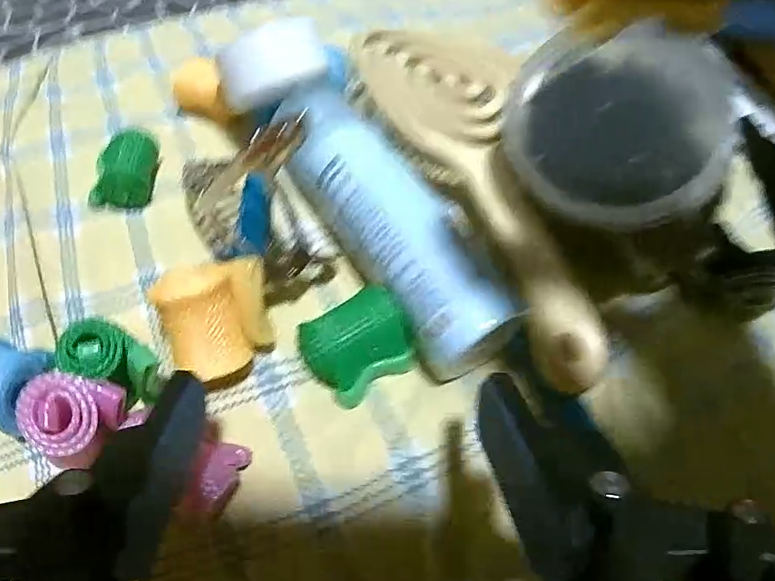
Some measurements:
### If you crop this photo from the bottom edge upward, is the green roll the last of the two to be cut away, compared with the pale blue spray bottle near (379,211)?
no

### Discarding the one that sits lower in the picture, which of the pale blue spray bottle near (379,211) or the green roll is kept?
the pale blue spray bottle

